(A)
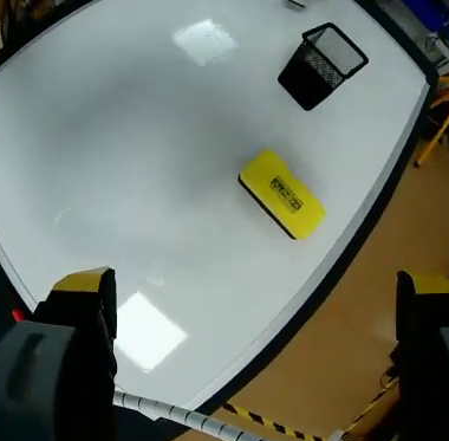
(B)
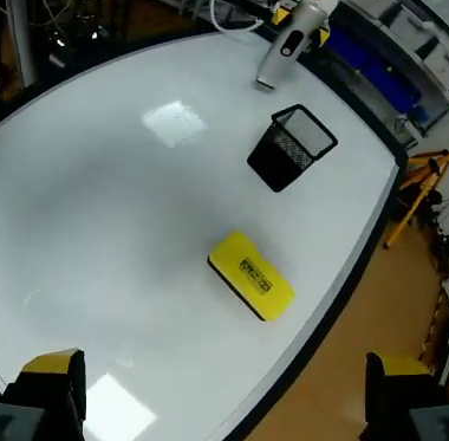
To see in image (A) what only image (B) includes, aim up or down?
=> up
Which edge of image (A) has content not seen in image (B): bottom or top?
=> bottom
